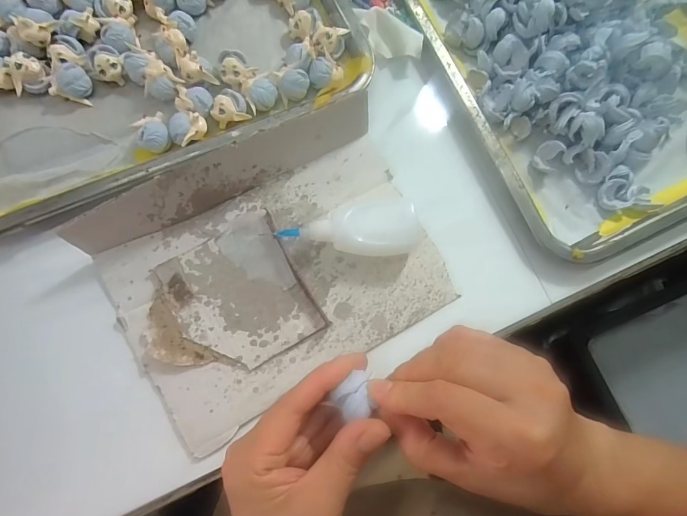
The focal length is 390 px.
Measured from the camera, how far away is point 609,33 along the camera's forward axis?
1.087ft

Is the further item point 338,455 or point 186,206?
point 186,206

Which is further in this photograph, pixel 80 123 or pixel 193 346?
pixel 80 123

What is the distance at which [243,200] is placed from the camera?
313mm

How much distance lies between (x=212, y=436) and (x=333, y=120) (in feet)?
0.804

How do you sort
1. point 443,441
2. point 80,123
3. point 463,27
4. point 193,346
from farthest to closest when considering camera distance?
point 463,27, point 80,123, point 193,346, point 443,441

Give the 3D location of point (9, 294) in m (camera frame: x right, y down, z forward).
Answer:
(-0.245, 0.027, 0.289)

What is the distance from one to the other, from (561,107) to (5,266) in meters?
0.445

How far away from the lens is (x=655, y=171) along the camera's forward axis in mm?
346

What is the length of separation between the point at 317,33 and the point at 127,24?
0.153 m

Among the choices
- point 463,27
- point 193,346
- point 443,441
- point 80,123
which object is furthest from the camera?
point 463,27

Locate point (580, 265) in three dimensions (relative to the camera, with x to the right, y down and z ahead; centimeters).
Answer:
(18.9, 0.6, 31.4)

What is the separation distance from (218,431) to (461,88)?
1.086 feet

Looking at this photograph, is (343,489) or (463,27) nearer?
(343,489)

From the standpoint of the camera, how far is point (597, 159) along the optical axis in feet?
1.091

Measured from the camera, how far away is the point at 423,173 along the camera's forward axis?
35.9cm

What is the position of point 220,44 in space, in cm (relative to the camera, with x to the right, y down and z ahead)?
(-10.6, -18.4, 34.1)

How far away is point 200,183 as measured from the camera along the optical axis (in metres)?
0.283

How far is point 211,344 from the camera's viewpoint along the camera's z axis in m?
0.287

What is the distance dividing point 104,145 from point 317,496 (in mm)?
299

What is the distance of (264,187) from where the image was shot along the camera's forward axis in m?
0.316

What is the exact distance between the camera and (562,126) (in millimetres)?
329

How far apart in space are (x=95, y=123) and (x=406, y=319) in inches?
11.55
